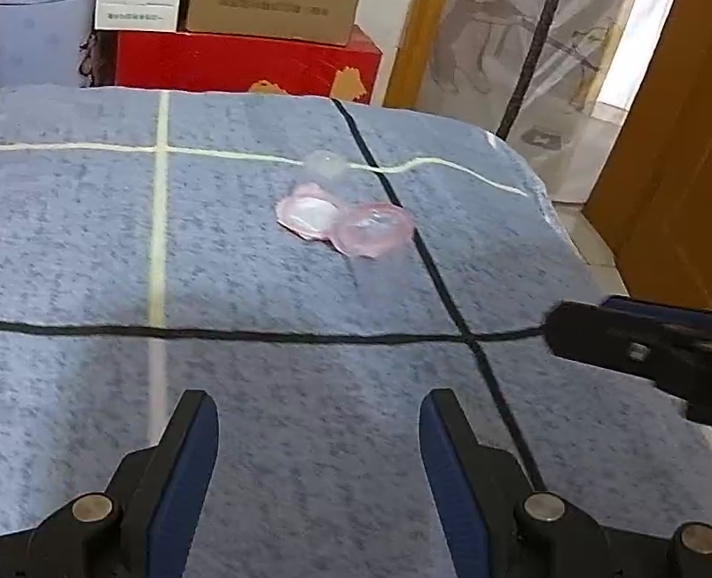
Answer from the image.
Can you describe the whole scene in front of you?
A table covered with blue-grey fabric is crossed by black and pale yellow lines, and a small pink, round, open item with a clear part lies on it. Dark gripper fingers reach in from the bottom, and another dark gripper part enters from the right. Boxes, including a red one, are stacked behind the table, and there is brown woodwork on the right.
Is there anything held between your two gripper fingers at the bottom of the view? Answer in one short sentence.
No, there is nothing between those fingers.
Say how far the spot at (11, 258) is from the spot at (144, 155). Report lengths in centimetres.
12.9 centimetres.
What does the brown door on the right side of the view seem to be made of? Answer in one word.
Wood
